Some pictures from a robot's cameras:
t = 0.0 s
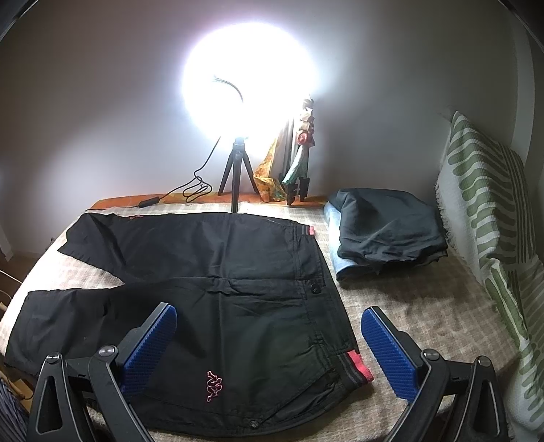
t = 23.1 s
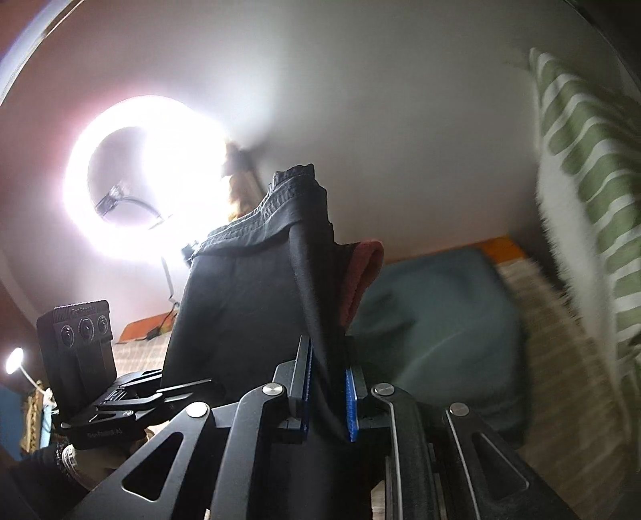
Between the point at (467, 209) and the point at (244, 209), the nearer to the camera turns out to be the point at (244, 209).
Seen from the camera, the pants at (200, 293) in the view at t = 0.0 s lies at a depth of 315 mm.
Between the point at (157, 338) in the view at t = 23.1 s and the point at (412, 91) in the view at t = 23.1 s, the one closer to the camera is the point at (412, 91) in the view at t = 23.1 s.
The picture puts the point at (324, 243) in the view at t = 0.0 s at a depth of 457 mm.
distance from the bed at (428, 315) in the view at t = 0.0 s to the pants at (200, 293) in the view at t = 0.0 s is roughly 386 mm
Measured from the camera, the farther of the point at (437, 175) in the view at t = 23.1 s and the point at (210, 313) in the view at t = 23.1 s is the point at (437, 175) in the view at t = 23.1 s.
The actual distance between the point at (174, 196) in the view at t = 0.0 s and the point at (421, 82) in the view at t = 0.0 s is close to 929 mm.
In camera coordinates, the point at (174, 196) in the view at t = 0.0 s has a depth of 639 mm.
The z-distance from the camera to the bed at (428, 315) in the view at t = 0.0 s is 281 mm.
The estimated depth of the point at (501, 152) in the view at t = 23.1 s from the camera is 336 mm.
